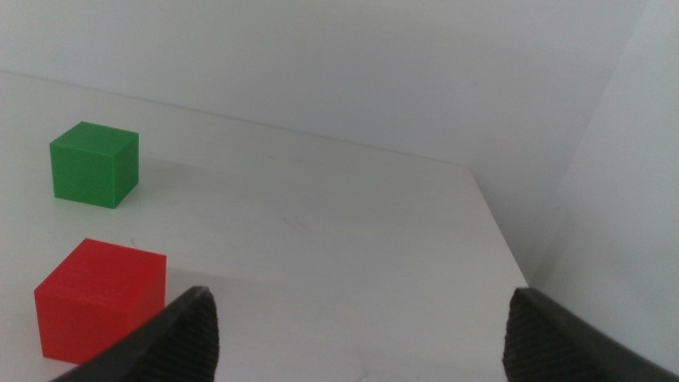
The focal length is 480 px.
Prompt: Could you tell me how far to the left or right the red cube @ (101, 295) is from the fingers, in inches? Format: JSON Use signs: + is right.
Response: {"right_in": -5.4}

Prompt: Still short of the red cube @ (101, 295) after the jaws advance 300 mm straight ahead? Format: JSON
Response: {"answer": false}

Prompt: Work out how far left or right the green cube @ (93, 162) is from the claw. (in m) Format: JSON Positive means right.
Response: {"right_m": -0.213}

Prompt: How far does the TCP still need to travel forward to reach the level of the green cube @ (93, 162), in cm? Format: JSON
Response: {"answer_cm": 28.4}

